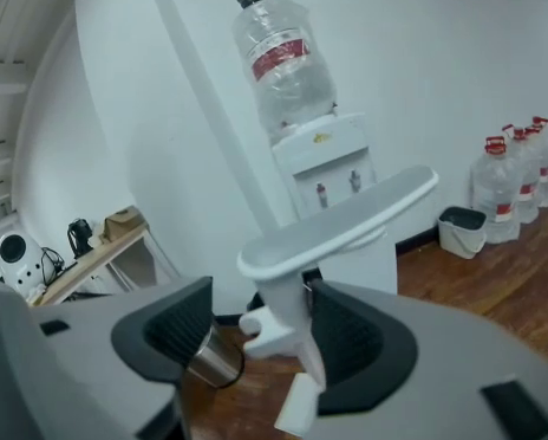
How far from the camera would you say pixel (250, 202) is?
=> 27.0 in
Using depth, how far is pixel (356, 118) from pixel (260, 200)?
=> 20.5 in
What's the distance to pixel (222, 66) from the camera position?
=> 24.0 in
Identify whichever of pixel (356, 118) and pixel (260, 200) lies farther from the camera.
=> pixel (260, 200)
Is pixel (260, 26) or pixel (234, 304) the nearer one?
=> pixel (260, 26)
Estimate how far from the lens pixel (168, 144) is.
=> 22.6 in
